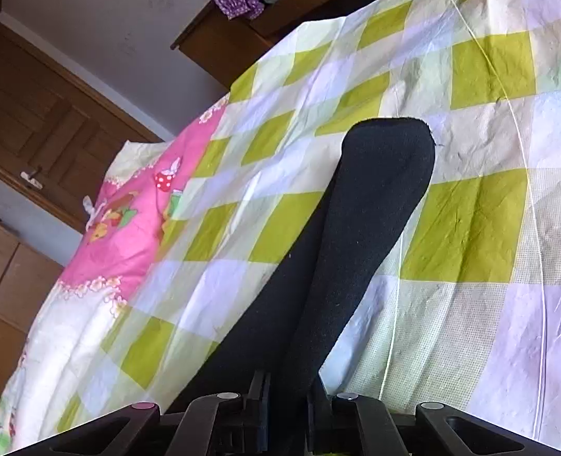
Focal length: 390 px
the point at (376, 30) depth value: 12.8 inches
the point at (385, 108) depth (from camera): 9.8 inches
the point at (552, 23) range from camera: 6.3 inches
true distance the point at (460, 78) to the point at (385, 108): 2.3 inches
farther object (the point at (104, 67) | the point at (511, 55)): The point at (104, 67)
